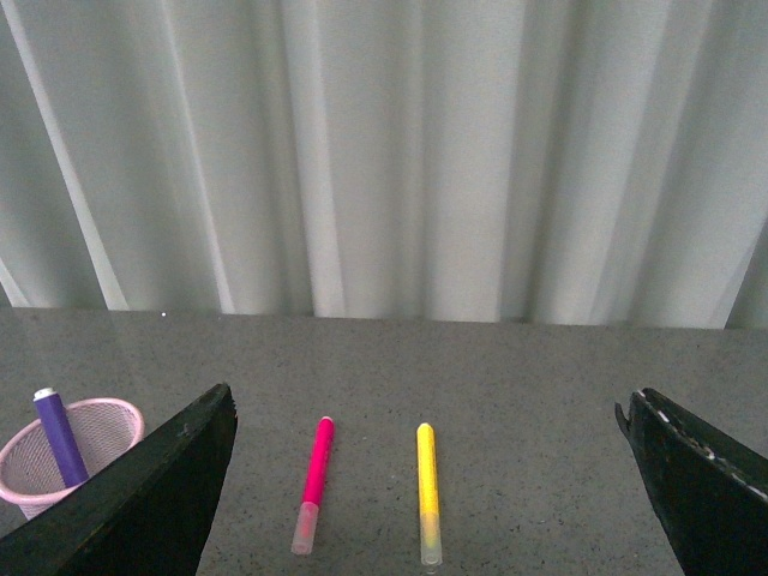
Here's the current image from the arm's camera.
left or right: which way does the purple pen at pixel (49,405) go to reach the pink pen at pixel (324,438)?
right
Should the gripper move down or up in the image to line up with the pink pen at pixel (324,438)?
down
